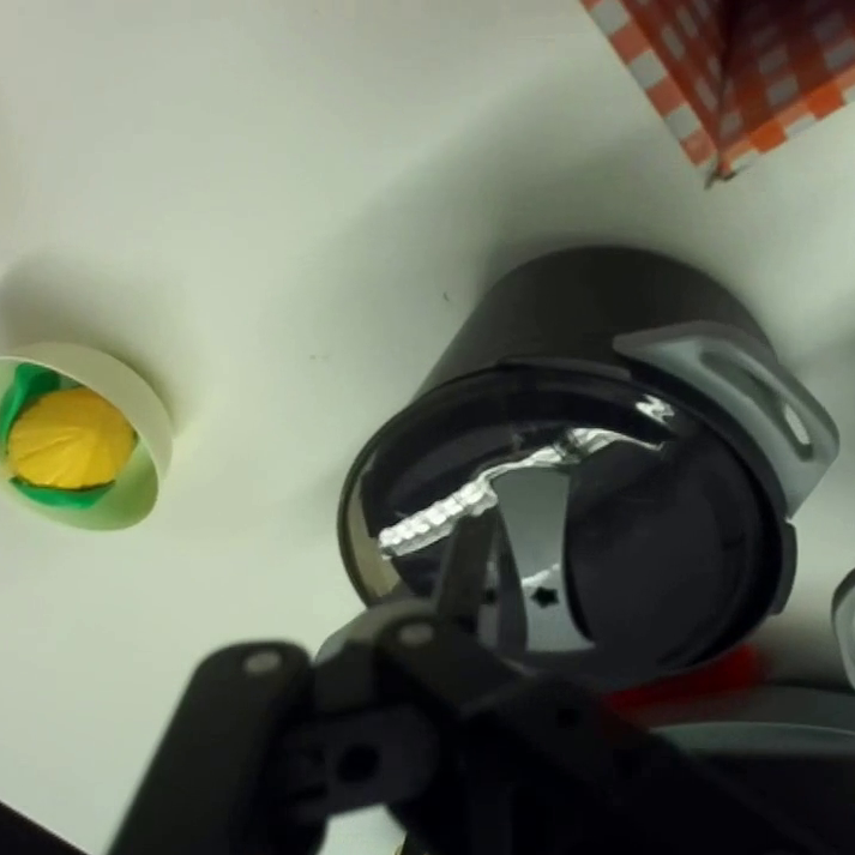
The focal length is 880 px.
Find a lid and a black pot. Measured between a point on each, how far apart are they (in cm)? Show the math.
Lid: pixel (632, 547), depth ≈ 22.4 cm
Black pot: pixel (610, 417), depth ≈ 20.6 cm
Gap in the image plane ≈ 3.3 cm
Depth gap = 22.4 − 20.6 = 1.8 cm
Total distance = √(gap in the image plane² + depth gap²) = √(3.3² + 1.8²) = 3.8 cm
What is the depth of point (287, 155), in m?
0.28
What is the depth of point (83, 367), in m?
0.31
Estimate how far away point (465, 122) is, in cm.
26.0
